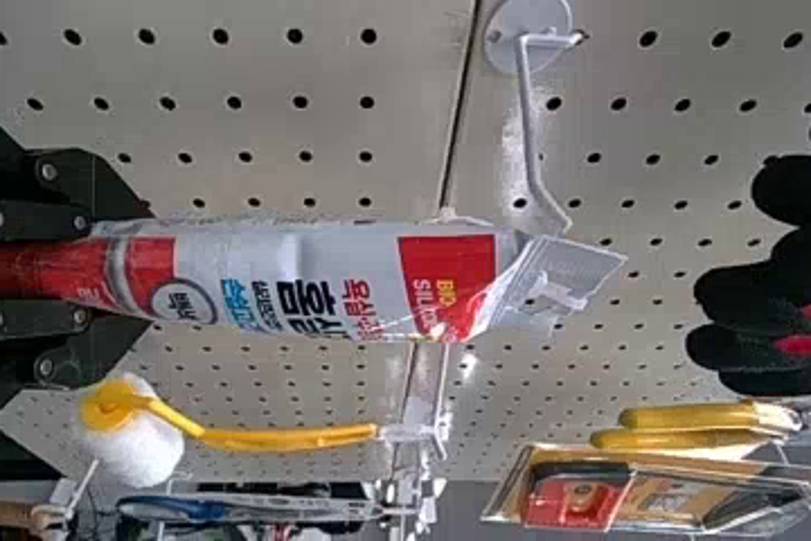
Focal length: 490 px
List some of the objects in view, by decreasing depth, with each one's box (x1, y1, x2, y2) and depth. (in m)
yellow handled paint roller: [590, 428, 770, 451]; 0.271 m
yellow handled paint roller: [620, 401, 800, 435]; 0.251 m
yellow handled paint roller: [79, 374, 378, 487]; 0.242 m
yellow handled tool: [81, 379, 378, 453]; 0.234 m
white metal hook: [484, 0, 586, 234]; 0.185 m

